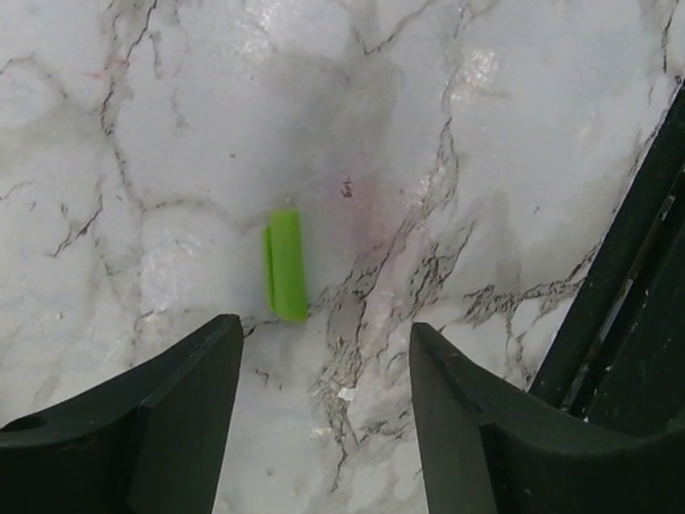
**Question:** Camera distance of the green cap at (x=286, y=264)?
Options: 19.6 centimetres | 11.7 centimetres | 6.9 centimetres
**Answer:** 19.6 centimetres

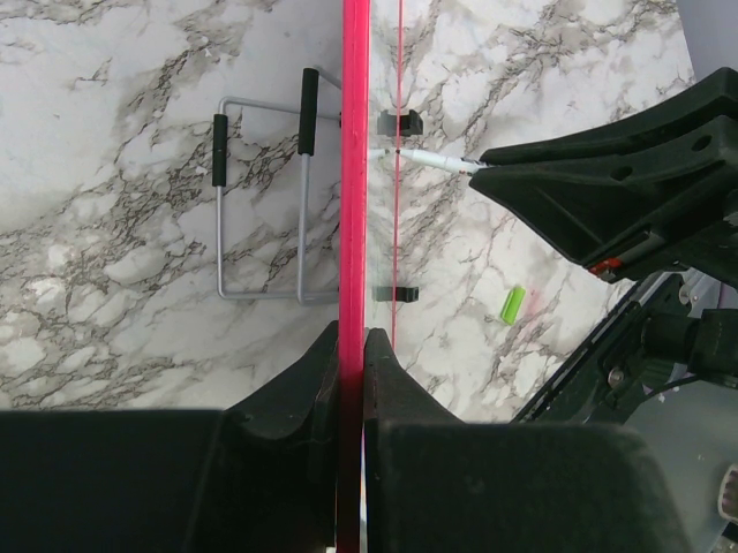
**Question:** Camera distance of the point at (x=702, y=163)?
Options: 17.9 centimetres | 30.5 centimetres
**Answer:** 17.9 centimetres

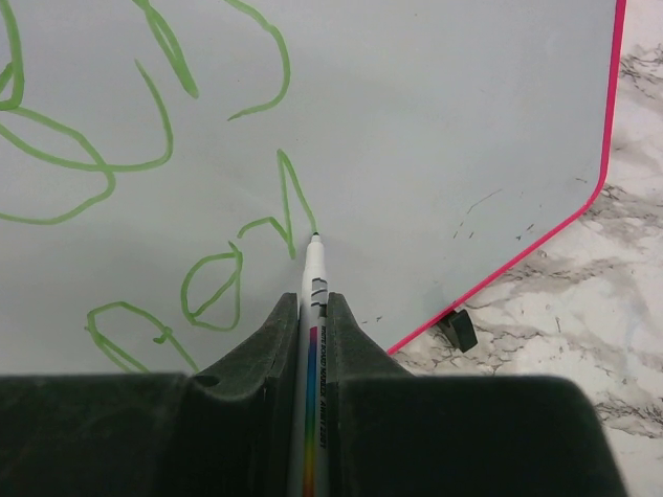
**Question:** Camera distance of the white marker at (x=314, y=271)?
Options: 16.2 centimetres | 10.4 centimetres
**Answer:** 16.2 centimetres

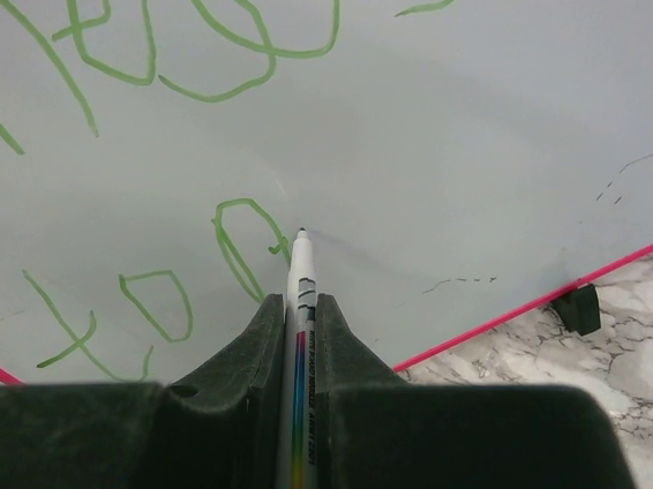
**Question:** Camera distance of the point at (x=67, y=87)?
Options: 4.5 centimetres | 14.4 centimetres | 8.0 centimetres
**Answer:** 14.4 centimetres

